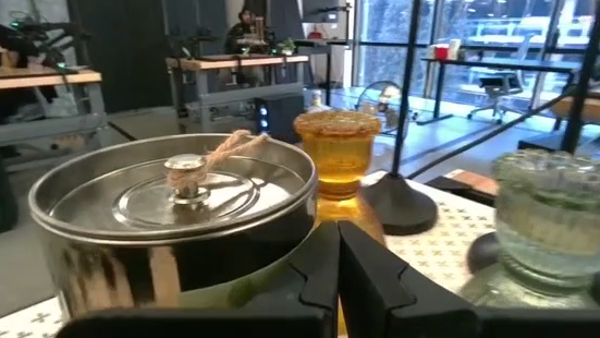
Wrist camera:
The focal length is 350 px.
Say how much deeper the surface at (447, 284) sits than the jar at (173, 214).
=> 0.3 ft.
So how far away from us is the amber holder at (335, 147) in this picture?
=> 0.5 ft.
Which one is farther, camera-wise: the surface at (512, 11) or the surface at (15, 151)?
=> The surface at (512, 11).
Distance, the surface at (447, 284) to the jar at (173, 214)?
=> 0.5 ft.
Does the surface at (526, 31) fall at a range of less than 8 ft from the camera? True or false?
=> False.
Tell me which of the surface at (199, 40) and the surface at (212, 24) is more distant from the lens.
=> The surface at (212, 24).
